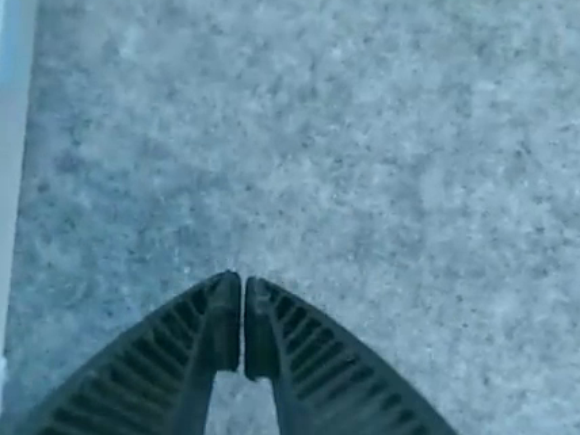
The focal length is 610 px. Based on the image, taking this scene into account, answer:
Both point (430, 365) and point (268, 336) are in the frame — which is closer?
point (268, 336)

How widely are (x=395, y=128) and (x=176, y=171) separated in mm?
53

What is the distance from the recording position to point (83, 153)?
140 millimetres

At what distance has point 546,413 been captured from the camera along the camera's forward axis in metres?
0.146

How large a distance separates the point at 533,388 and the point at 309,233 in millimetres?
63

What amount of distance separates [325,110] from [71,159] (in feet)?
0.198

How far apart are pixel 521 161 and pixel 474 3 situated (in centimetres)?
4.2

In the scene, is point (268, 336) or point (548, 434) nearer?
point (268, 336)

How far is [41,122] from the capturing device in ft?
0.457

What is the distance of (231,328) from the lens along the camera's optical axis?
11.5cm

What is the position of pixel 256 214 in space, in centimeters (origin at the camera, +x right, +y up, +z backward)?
(-0.8, 0.1, -14.3)

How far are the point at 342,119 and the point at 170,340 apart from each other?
0.070 meters

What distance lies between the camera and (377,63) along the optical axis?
14.8 cm

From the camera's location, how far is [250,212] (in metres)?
0.143

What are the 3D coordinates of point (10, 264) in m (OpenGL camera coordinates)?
(-0.062, -0.010, -0.137)

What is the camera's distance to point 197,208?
142 mm

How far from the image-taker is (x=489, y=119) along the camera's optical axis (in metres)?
0.150

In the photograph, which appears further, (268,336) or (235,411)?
(235,411)

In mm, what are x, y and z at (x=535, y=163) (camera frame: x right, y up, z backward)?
(60, 13, -150)

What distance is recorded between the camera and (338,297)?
143 mm

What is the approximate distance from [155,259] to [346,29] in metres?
0.072
